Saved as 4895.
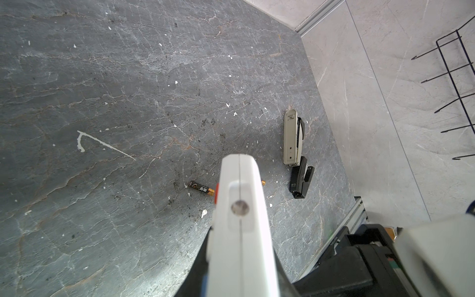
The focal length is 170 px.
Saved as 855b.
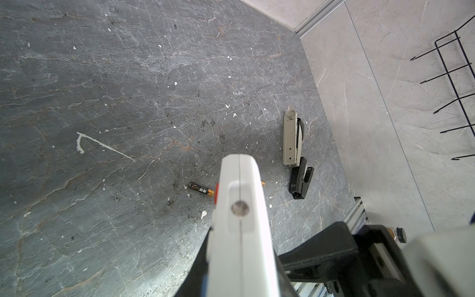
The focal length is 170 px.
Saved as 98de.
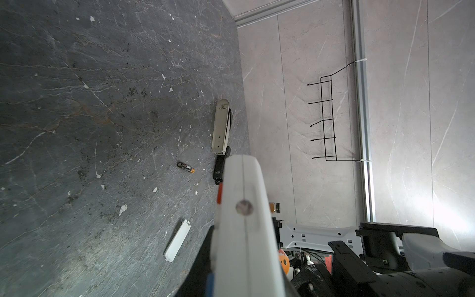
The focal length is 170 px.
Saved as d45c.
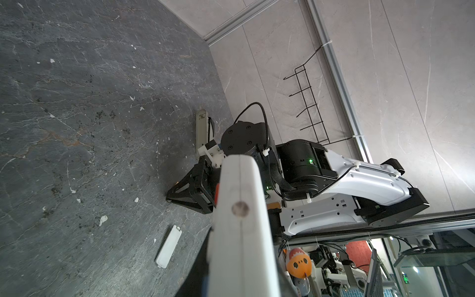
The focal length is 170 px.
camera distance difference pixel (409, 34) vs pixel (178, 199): 28.5 cm.
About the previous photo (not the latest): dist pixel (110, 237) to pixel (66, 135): 11.7 cm.
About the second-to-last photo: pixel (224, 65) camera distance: 57.3 cm.
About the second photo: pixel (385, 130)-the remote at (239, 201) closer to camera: The remote at (239, 201).
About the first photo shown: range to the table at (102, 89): 22.7 cm.
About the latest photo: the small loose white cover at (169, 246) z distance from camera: 29.5 cm.
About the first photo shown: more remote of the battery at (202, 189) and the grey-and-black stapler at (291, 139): The grey-and-black stapler.
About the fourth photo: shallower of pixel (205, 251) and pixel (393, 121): Pixel (205, 251).
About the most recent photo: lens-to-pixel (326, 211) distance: 41.5 cm.
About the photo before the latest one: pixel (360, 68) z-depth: 64.5 cm.
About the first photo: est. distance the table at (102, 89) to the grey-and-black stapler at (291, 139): 40.1 cm.
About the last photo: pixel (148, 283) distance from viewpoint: 25.3 cm.
